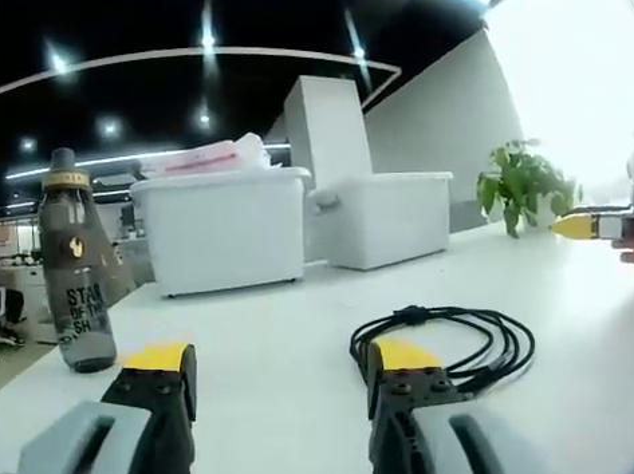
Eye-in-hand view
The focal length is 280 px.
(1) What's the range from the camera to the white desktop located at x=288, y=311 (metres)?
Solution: 0.444 meters
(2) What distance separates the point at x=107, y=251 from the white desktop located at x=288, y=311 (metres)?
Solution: 0.285 meters
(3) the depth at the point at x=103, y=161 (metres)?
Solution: 3.836 meters
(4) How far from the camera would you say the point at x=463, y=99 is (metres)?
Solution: 2.525 meters
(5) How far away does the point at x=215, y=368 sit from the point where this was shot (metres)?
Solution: 0.251 meters
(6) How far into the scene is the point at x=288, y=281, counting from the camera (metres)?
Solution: 0.707 meters
